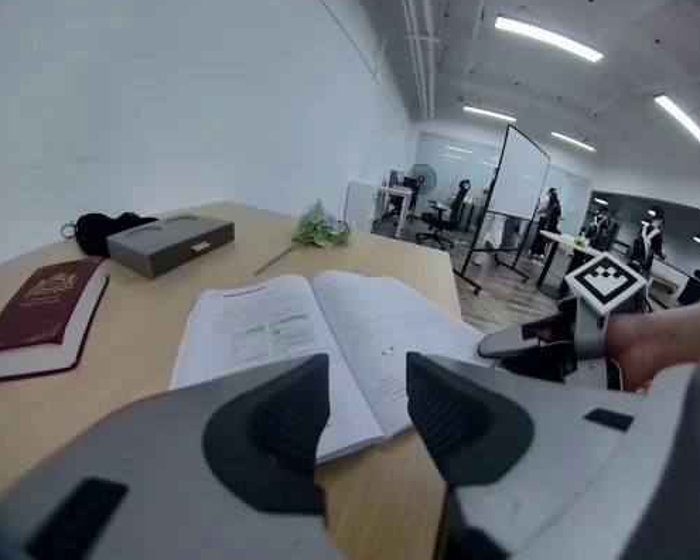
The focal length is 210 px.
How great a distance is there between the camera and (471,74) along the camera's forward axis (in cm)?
292.5

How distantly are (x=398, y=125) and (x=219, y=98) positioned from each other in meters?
3.809

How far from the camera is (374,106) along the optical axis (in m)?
2.146

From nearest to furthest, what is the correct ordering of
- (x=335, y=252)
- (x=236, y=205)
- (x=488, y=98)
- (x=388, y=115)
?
(x=335, y=252) < (x=236, y=205) < (x=388, y=115) < (x=488, y=98)

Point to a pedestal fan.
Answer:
[420,177]

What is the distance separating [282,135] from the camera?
1.089 meters

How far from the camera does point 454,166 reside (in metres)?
4.368

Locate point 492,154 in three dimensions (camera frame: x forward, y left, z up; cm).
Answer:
(386.8, -337.6, 289.3)

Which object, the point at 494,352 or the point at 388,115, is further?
the point at 388,115

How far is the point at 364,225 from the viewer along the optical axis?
97.03 inches

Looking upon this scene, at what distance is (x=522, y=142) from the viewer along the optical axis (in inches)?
58.68

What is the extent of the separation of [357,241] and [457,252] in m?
3.081

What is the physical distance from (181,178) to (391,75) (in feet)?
10.756

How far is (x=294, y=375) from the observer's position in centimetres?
7.7

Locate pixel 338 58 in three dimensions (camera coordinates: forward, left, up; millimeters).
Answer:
(1191, 123, 1780)

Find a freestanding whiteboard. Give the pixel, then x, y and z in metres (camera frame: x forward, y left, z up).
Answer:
(522, 183), at (1.660, -1.782, 0.959)

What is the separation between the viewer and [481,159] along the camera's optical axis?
4031 millimetres

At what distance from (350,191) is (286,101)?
1.381 metres

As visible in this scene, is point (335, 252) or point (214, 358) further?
point (335, 252)
